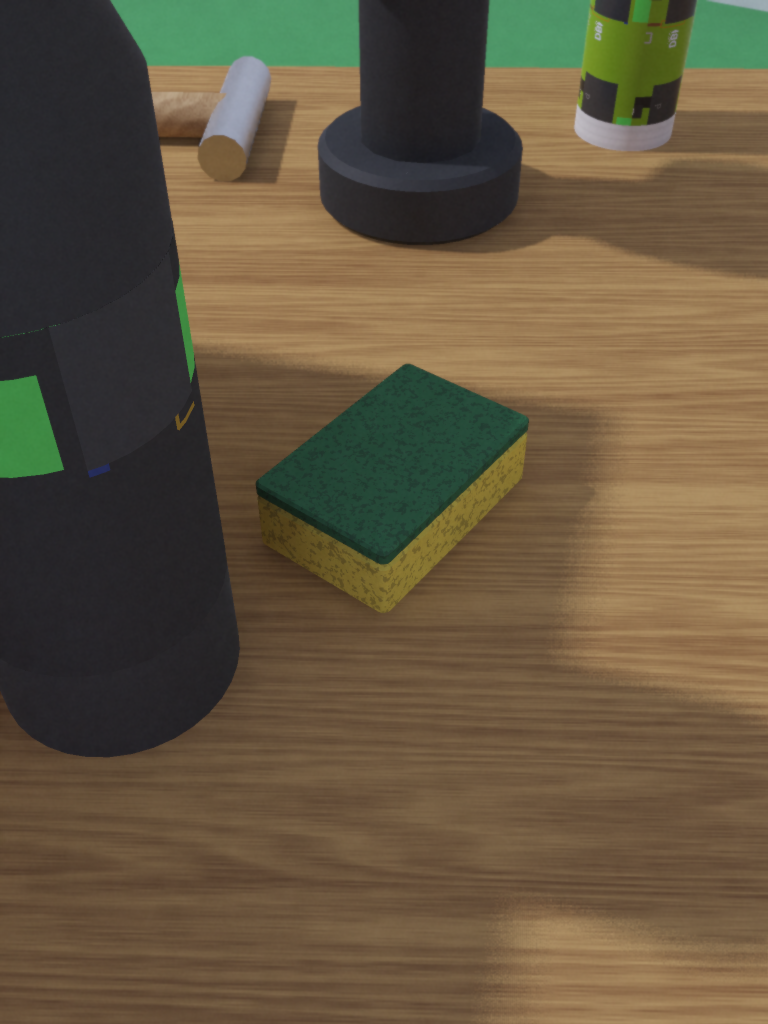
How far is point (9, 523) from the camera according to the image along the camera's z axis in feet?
0.783

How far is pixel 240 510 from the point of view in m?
0.384

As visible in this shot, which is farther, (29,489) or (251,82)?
(251,82)

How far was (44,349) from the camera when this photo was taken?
0.209m

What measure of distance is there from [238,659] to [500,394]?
169 mm

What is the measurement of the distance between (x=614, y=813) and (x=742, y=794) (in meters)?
0.039

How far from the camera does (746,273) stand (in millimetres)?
501

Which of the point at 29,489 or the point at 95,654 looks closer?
the point at 29,489

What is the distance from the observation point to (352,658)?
33.4cm

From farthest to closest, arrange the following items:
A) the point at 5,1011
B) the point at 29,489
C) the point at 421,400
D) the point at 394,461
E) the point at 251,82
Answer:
the point at 251,82 > the point at 421,400 > the point at 394,461 > the point at 5,1011 > the point at 29,489

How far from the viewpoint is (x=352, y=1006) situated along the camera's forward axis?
25.7cm

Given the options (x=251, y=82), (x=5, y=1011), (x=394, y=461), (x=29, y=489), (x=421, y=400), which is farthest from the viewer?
(x=251, y=82)

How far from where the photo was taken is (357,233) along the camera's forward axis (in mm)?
529

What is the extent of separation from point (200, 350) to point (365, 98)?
6.21 inches

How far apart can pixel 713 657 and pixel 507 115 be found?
1.368 feet

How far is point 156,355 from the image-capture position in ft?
0.759

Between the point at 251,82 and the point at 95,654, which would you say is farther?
the point at 251,82

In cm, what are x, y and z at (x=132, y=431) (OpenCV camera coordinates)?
(-5.8, -1.8, 23.5)

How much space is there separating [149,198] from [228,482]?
18.9 cm

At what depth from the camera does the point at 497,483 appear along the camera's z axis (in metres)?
0.375

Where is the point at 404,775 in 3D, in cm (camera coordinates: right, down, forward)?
(0.6, 7.8, 30.3)

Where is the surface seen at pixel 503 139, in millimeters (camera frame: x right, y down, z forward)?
(61, -191, 528)

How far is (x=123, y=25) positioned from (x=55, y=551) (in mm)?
117
